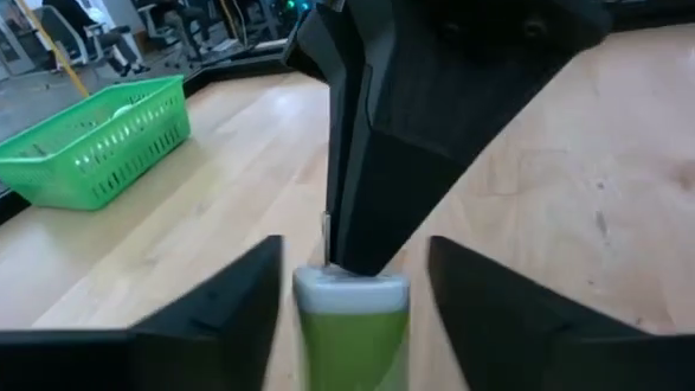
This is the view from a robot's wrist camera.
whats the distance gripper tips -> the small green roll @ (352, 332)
25 mm
